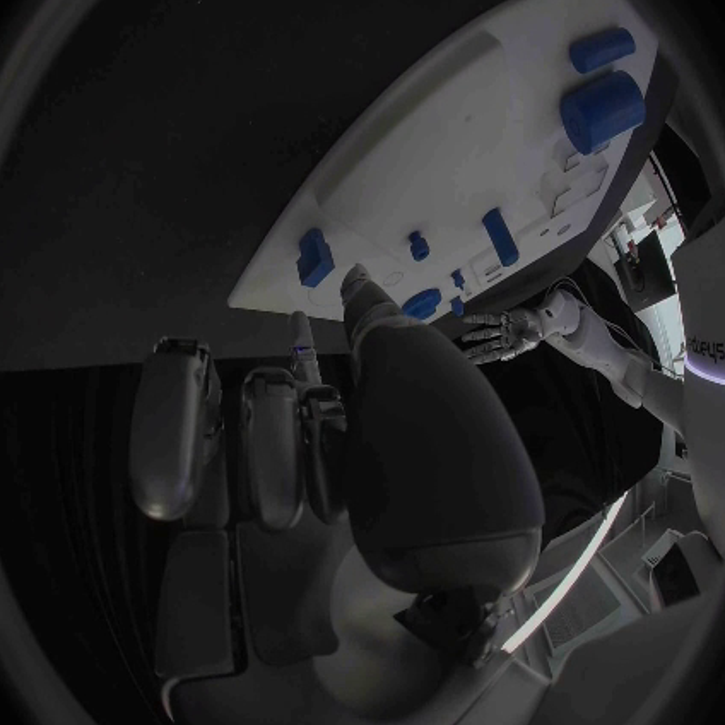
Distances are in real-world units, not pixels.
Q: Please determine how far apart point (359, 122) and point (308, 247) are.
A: 66 millimetres.
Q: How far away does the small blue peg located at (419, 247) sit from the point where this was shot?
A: 149 millimetres.
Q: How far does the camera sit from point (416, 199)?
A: 123 millimetres.
